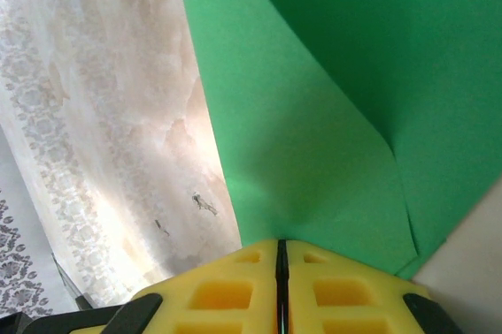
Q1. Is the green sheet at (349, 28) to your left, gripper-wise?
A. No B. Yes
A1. A

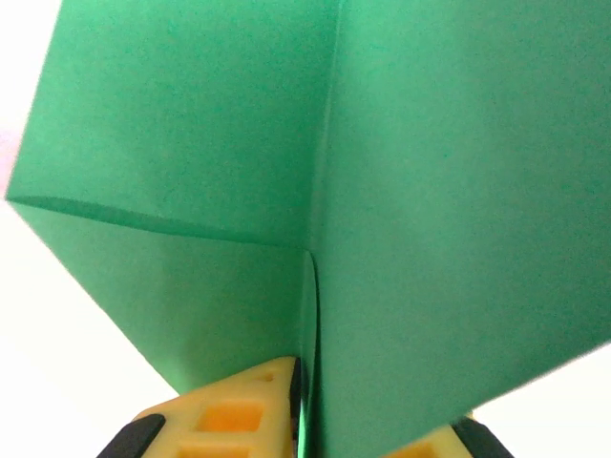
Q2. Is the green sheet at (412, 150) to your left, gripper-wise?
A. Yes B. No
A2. B

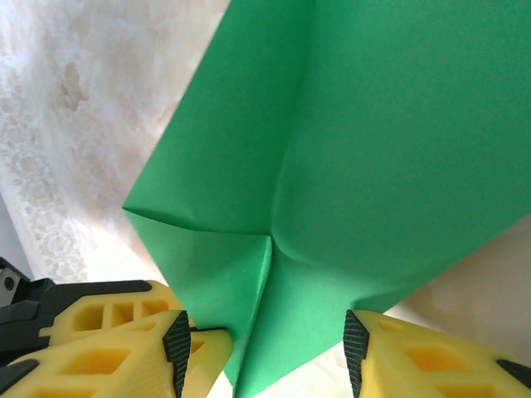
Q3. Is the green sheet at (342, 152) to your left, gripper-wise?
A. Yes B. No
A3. B

